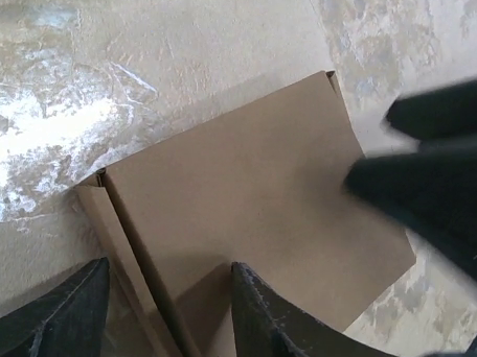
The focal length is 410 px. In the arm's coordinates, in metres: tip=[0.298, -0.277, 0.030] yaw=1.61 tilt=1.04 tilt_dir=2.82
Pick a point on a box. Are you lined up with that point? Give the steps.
Box: at (243, 188)
Spot straight below the gripper: (168, 269)
Error right in the picture ≈ 0.027 m
Error up in the picture ≈ 0.031 m
Picture right, in the arm's axes = (cos(yaw), sin(yaw)) = (cos(1.61), sin(1.61)) = (-0.039, 0.999)
Picture up, in the arm's axes = (-sin(yaw), cos(yaw)) = (-0.999, -0.039)
Move = error right × picture right + error up × picture up = 0.027 × (-0.039, 0.999) + 0.031 × (-0.999, -0.039) = (-0.032, 0.026) m
Target = tip + move = (0.298, -0.277) + (-0.032, 0.026) = (0.266, -0.251) m
Length of the move = √((-0.032)² + 0.026²) = 0.041 m
Lined up (within 0.02 m)? 0.041 ≥ 0.02, so no
